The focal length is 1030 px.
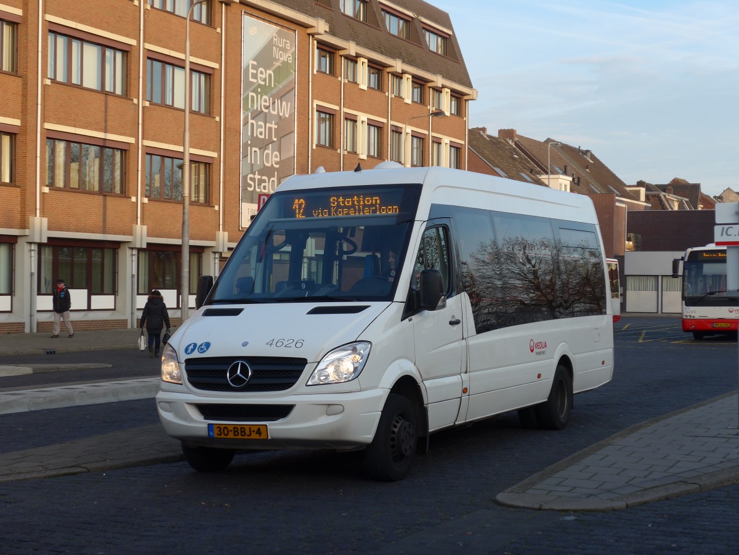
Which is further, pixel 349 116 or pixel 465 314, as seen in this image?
pixel 349 116

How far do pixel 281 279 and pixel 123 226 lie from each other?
28.9 meters

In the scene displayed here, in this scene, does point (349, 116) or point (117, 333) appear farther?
point (349, 116)

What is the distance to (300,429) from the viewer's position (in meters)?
7.48

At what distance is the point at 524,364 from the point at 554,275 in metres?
1.53

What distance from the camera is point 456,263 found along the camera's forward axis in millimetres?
9188

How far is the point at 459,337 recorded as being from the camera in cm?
902

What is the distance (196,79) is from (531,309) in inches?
1237

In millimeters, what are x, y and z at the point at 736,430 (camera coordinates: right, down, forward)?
(3703, 1543, 10352)

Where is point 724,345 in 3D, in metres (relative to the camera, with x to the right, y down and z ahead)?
(10.78, 2.05, 31.19)

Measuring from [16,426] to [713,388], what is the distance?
10923 mm

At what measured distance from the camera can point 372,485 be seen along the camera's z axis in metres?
7.91

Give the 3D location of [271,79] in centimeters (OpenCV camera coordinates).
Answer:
(-415, -839, 4362)

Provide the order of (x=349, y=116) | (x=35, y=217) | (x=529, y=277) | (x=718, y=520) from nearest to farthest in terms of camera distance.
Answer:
(x=718, y=520)
(x=529, y=277)
(x=35, y=217)
(x=349, y=116)

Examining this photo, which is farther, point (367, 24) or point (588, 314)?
point (367, 24)

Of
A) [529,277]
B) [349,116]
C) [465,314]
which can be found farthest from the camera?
[349,116]

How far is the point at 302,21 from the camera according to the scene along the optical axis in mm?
44969

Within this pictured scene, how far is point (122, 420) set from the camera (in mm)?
11820

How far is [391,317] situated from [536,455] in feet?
8.25

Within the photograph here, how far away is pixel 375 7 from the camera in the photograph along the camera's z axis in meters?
51.8

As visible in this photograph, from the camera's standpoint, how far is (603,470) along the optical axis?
26.7 feet

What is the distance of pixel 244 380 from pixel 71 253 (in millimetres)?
28697

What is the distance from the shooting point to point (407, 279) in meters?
8.30
